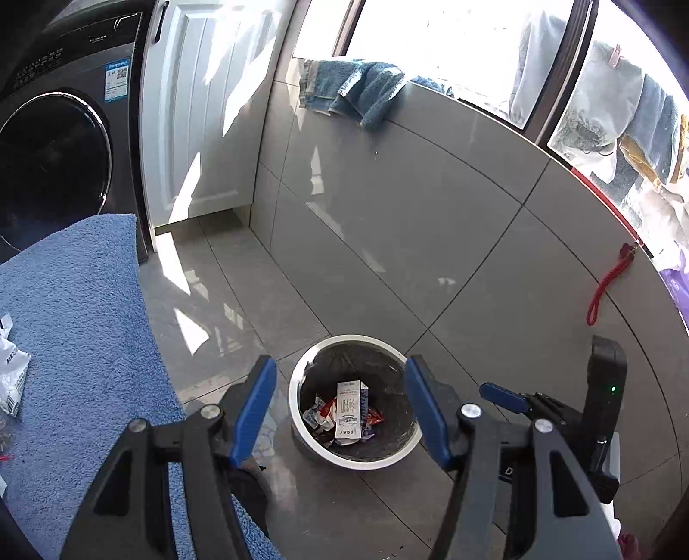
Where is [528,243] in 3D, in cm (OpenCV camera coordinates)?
(26.8, -6.7, 30.4)

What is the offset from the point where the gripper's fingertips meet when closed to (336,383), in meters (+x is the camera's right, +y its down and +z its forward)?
(-0.009, 0.170, 0.424)

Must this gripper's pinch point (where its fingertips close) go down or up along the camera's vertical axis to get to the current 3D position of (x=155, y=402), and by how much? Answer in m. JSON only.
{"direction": "down", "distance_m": 0.049}

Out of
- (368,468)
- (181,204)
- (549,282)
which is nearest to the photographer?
(549,282)

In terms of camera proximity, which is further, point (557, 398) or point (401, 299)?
point (401, 299)

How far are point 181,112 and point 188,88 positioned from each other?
2.96 inches

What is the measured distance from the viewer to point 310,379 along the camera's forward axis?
0.481 metres

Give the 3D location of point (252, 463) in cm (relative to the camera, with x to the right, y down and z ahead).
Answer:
(-18.6, 36.5, 44.8)

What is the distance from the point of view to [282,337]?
2.477 feet

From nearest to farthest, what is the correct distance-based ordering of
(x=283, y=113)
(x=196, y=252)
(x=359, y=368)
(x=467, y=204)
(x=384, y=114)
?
(x=467, y=204) < (x=384, y=114) < (x=359, y=368) < (x=283, y=113) < (x=196, y=252)

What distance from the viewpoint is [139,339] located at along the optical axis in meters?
0.178

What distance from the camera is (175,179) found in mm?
662

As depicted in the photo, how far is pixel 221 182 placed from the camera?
2.598ft

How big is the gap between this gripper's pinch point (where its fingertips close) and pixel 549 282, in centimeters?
34.4

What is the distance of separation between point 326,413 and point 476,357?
0.325 metres

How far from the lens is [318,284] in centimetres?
77.3

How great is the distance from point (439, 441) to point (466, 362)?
17.94 inches

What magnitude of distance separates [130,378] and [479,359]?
0.510 meters

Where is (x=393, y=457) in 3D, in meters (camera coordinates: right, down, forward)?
(0.083, 0.265, 0.352)

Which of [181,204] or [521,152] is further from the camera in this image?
[181,204]

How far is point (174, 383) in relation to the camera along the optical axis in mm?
556

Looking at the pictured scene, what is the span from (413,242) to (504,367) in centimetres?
28.6

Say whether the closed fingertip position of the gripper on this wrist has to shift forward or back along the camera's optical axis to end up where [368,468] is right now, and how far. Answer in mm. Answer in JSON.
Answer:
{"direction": "forward", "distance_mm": 201}

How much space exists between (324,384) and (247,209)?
0.778 m

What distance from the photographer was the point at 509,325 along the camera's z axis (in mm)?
366

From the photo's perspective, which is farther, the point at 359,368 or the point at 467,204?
the point at 359,368

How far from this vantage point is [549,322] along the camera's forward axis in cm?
30.6
